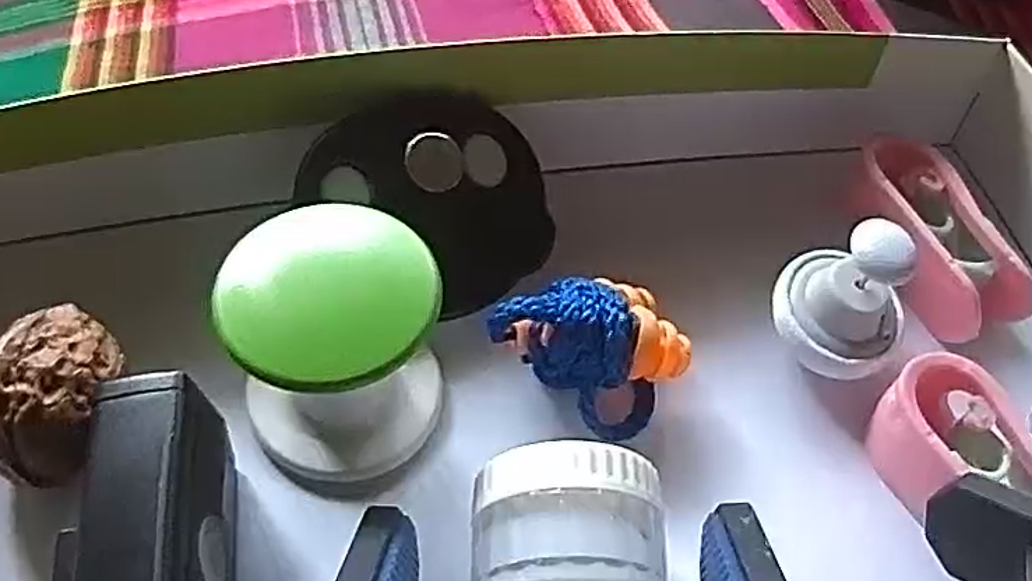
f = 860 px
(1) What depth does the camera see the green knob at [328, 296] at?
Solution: About 11.8 centimeters.
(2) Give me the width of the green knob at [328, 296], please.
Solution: Probably around 3.3 centimeters.
